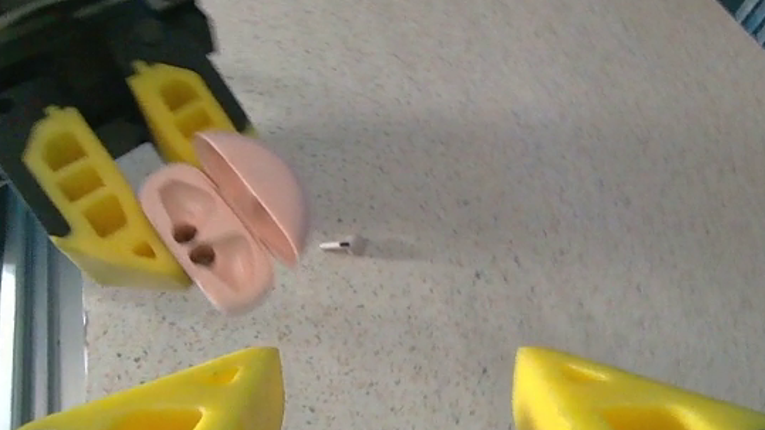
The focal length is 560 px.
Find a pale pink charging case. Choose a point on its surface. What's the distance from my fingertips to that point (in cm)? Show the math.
Where the fingertips would meet: at (397, 373), depth ~ 9.3 cm
Pale pink charging case: at (232, 217), depth ~ 16.5 cm
Forward = object depth - fingertip depth = 16.5 - 9.3 = 7.2 cm
Right of the fingertips ~ -4.8 cm
Down from the fingertips ~ -2.0 cm
Straight-line distance = sqrt(forward**2 + right**2 + down**2) = sqrt(7.2**2 + (-4.8)**2 + (-2.0)**2) = 8.9 cm
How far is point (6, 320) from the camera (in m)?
0.377
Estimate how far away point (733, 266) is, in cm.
44.8
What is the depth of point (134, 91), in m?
0.173
